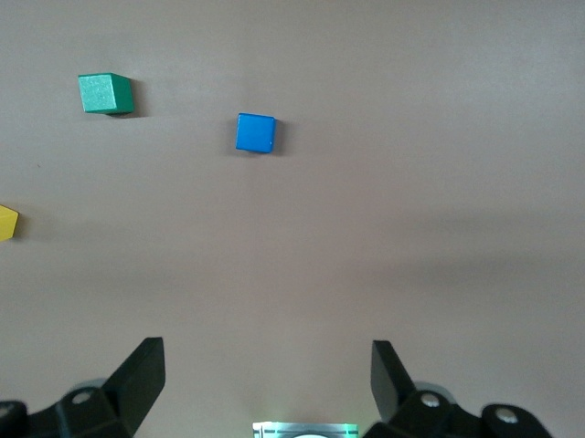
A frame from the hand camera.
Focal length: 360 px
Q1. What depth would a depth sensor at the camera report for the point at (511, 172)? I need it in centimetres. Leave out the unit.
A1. 53.9

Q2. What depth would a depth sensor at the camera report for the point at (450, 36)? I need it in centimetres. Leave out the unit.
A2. 49.8

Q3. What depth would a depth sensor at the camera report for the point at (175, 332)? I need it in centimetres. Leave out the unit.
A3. 63.0

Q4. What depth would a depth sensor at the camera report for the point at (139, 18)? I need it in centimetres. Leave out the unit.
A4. 50.9

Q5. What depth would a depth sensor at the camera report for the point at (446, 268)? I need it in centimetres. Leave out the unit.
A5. 58.0

